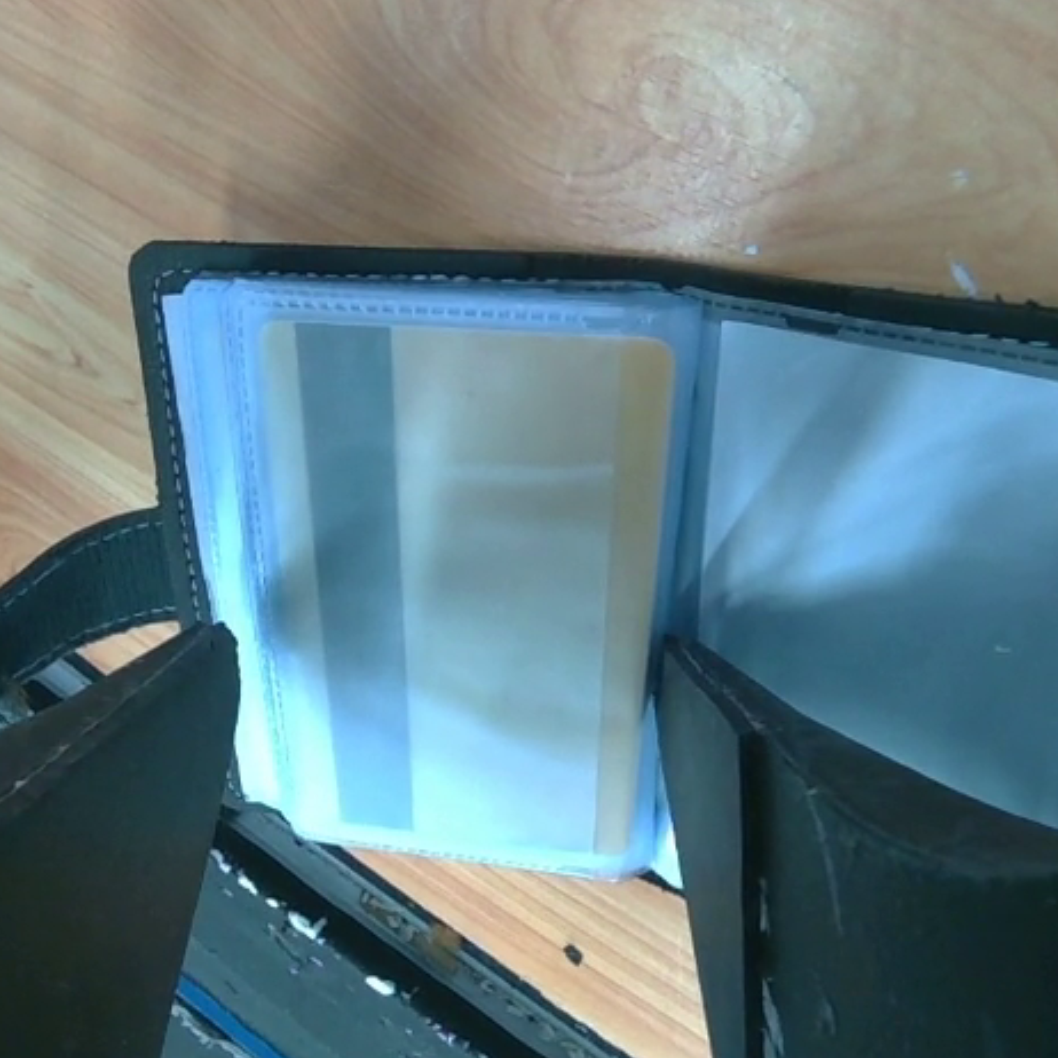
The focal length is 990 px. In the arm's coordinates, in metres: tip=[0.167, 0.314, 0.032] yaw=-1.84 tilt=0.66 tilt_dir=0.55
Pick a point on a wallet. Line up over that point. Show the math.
Wallet: at (1036, 527)
Where the gripper would land: (443, 651)
Error right in the picture: about 0.073 m
Error up in the picture: about 0.032 m
Picture right, in the arm's axes = (cos(yaw), sin(yaw)) = (cos(-1.84), sin(-1.84)) = (-0.266, -0.964)
Picture up, in the arm's axes = (-sin(yaw), cos(yaw)) = (0.964, -0.266)
Move = error right * picture right + error up * picture up = 0.073 * (-0.266, -0.964) + 0.032 * (0.964, -0.266) = (0.011, -0.079) m
Goal = tip + move = (0.167, 0.314) + (0.011, -0.079) = (0.178, 0.235) m
Length of the move = sqrt(0.011^2 + (-0.079)^2) = 0.080 m
Lined up before moving (within 0.02 m)? 0.080 >= 0.02, so no
